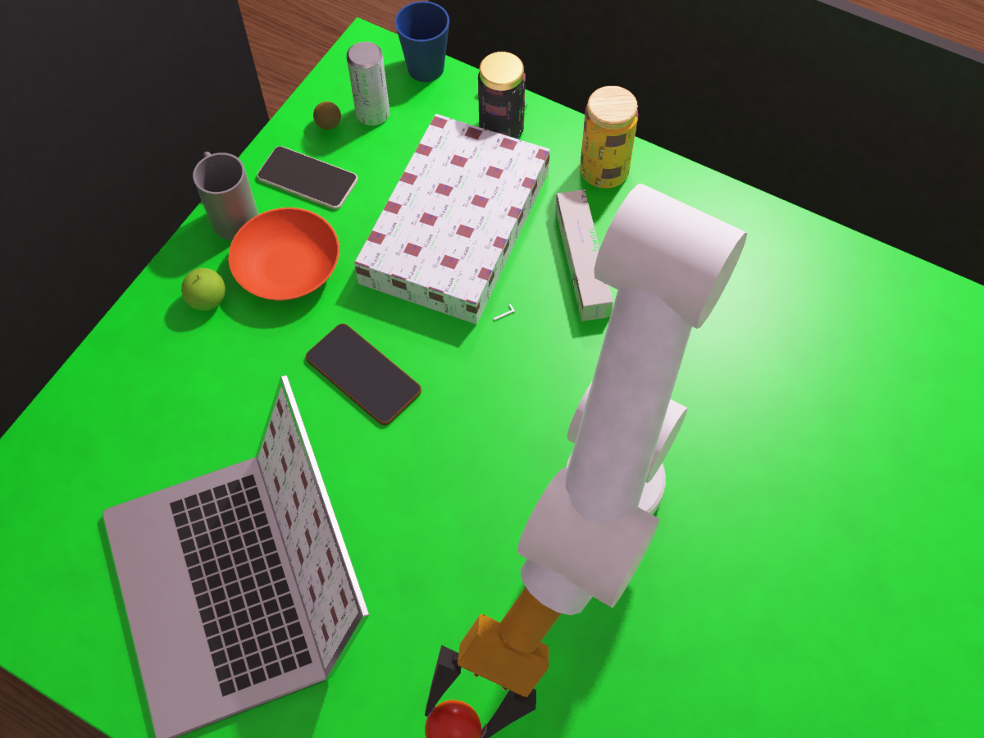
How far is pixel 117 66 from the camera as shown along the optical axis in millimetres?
1852

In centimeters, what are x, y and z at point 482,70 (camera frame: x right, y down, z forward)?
(-1.4, -43.2, 166.7)

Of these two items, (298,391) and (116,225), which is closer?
(298,391)

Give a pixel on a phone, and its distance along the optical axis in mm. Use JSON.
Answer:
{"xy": [307, 177], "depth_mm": 1736}

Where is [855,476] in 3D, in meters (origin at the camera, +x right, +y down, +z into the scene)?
(0.476, 0.140, 1.509)

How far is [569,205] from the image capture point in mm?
1668

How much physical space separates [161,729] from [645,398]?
72.1 centimetres

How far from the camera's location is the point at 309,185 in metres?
1.729

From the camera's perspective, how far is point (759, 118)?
1.942 m

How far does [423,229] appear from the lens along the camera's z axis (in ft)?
5.356

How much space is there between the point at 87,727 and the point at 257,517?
0.794 meters

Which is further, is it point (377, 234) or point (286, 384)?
point (377, 234)

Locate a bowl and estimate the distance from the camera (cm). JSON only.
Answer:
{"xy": [284, 253], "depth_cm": 167.6}

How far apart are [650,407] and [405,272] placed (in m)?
0.621

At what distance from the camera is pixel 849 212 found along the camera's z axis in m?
2.012

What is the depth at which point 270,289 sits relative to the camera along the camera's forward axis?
164.3 centimetres

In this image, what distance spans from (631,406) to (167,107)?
4.215 ft

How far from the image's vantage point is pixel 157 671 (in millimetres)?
1383

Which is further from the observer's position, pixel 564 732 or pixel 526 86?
pixel 526 86
